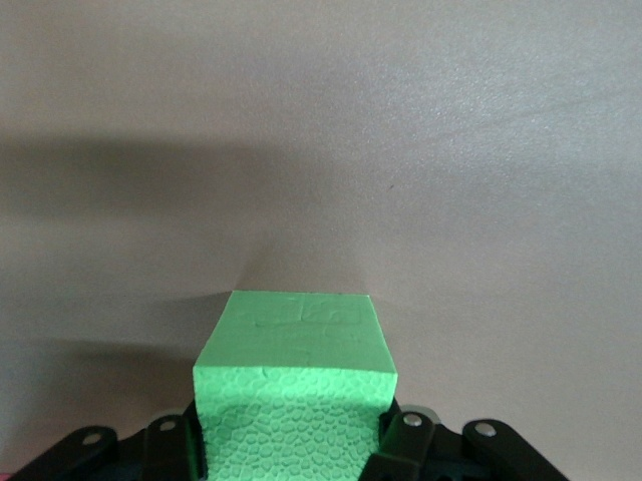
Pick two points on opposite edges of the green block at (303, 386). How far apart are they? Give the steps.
True size ≈ 5.9 cm
Edge pixels: (194, 384), (394, 389)
Apparent size = √((394 - 194)² + (389 - 384)²) = 200 px
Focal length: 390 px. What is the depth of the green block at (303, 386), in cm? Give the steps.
Depth = focal length × true size / apparent size = 390 × 5.9 / 200 = 11.5 cm
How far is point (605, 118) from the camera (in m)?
0.156
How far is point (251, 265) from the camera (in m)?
0.167
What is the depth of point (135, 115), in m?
0.151
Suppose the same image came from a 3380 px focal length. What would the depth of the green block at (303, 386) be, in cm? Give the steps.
Depth = focal length × true size / apparent size = 3380 × 5.9 / 200 = 99.7 cm
